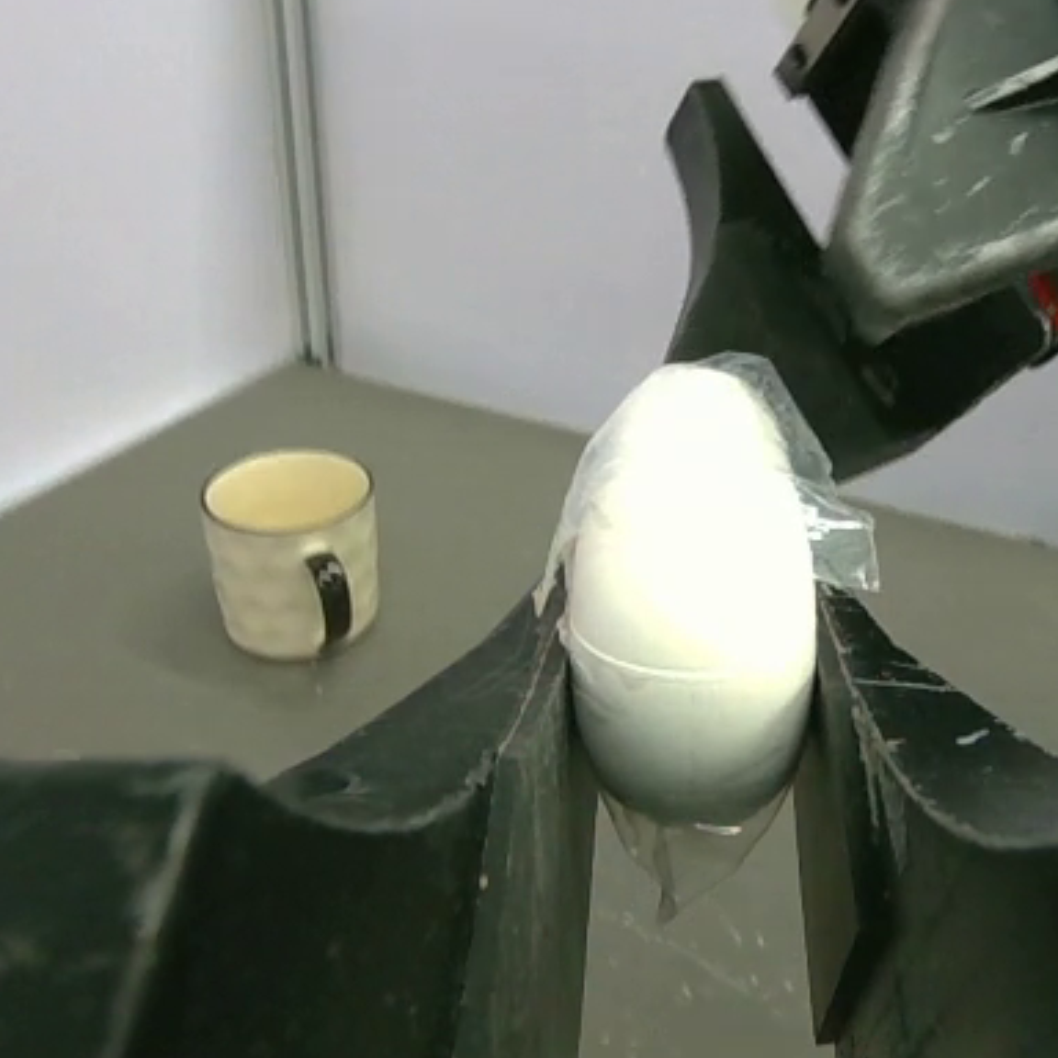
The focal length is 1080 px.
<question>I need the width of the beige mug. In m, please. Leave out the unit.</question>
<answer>0.086</answer>
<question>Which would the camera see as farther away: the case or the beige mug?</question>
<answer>beige mug</answer>
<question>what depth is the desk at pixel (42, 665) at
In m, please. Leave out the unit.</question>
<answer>0.568</answer>
